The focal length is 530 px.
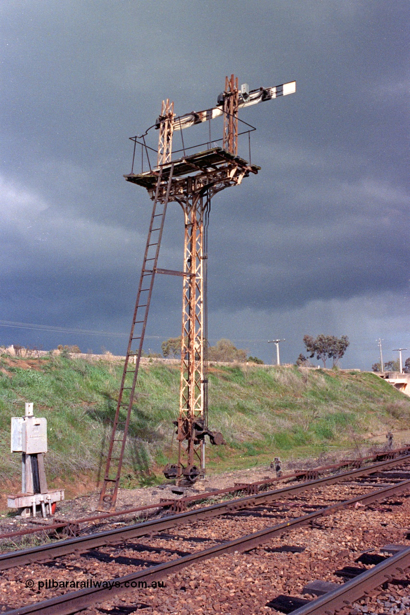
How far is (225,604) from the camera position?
524cm

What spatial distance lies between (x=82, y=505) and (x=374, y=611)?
8.55m

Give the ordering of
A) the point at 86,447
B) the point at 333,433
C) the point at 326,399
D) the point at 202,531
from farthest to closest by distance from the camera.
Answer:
the point at 326,399
the point at 333,433
the point at 86,447
the point at 202,531

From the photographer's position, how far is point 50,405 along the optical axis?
62.3 ft

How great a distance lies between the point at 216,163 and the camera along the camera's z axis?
14.7m

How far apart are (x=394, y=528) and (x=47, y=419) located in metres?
12.3

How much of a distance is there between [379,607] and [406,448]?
16148 millimetres

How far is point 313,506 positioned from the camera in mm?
10336

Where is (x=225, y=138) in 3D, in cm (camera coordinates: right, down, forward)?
(59, -481, 1503)

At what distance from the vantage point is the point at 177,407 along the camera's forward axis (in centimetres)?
2308

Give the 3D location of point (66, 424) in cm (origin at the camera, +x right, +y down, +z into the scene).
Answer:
(-471, 395, 1789)

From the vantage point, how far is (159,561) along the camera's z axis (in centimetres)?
675

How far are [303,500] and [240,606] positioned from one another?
20.5 ft

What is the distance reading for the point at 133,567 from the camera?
655 cm

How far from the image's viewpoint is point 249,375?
3481 centimetres

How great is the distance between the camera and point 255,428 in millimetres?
25141

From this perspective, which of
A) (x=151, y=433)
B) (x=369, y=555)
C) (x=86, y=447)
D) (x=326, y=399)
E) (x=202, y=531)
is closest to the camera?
(x=369, y=555)

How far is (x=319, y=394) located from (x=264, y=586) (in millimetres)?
32206

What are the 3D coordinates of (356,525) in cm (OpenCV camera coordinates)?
(248, 356, 861)

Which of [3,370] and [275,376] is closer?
[3,370]

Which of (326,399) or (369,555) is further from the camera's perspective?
(326,399)

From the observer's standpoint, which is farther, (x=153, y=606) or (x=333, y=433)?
(x=333, y=433)

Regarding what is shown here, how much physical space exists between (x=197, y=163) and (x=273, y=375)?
2432 cm
